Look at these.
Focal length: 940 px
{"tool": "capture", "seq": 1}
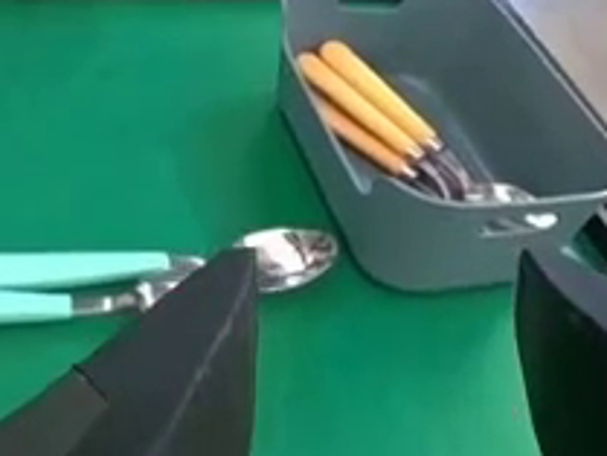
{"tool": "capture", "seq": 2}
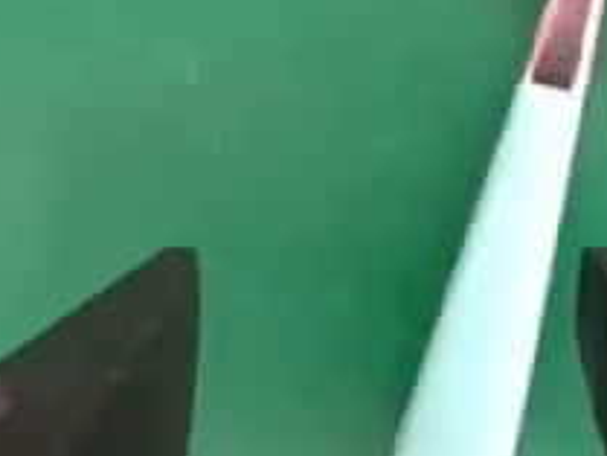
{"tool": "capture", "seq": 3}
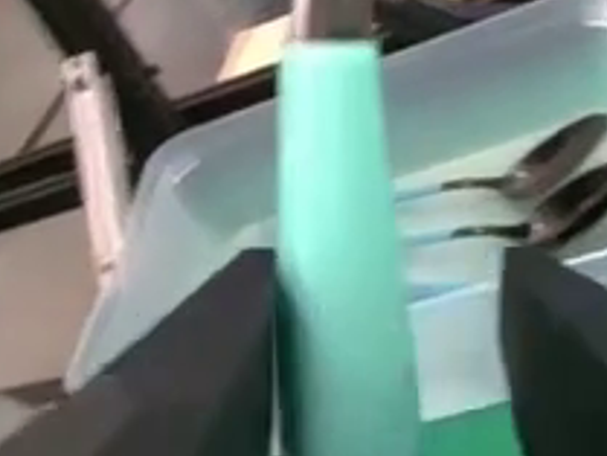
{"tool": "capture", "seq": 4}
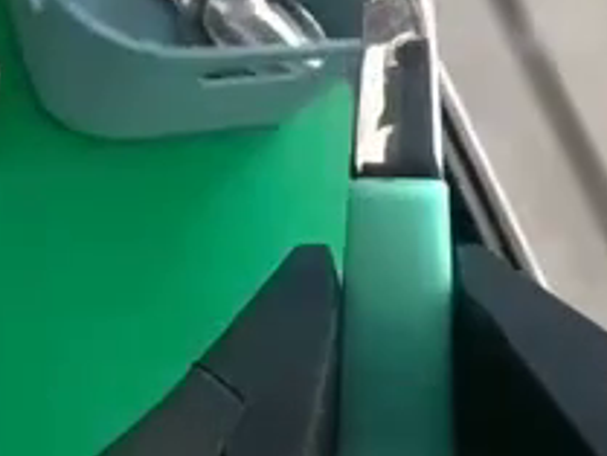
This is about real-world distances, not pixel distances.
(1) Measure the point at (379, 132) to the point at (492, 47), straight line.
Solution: It's about 1730 millimetres.
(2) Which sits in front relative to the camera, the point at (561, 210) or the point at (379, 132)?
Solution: the point at (379, 132)
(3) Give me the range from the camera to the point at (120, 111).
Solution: About 322 millimetres.
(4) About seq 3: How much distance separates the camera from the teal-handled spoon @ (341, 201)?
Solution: The depth is 99 millimetres.
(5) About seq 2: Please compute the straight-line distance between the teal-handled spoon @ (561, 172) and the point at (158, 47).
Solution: About 71 millimetres.
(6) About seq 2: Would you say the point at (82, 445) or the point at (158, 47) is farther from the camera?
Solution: The farther one is the point at (158, 47).
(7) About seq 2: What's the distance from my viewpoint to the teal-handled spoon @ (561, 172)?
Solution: It's roughly 142 millimetres from the lens.
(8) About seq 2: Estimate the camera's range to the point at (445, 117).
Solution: About 154 millimetres from the camera.
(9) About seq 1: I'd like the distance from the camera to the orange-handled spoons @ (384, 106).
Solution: About 546 millimetres from the camera.
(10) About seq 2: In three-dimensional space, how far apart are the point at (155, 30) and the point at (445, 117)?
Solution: About 52 millimetres, straight-line.
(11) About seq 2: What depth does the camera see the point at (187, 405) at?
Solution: About 101 millimetres from the camera.
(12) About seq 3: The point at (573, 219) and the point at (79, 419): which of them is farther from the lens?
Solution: The point at (573, 219) is the farther one.
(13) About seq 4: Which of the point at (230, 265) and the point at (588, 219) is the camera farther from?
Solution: The point at (588, 219).
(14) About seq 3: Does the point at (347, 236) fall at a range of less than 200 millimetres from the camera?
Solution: Yes
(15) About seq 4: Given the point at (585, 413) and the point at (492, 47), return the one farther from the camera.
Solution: The point at (492, 47) is further away.
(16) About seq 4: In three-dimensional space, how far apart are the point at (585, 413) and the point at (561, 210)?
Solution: Estimated: 1666 millimetres.
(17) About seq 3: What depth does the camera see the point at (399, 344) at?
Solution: Close to 98 millimetres.
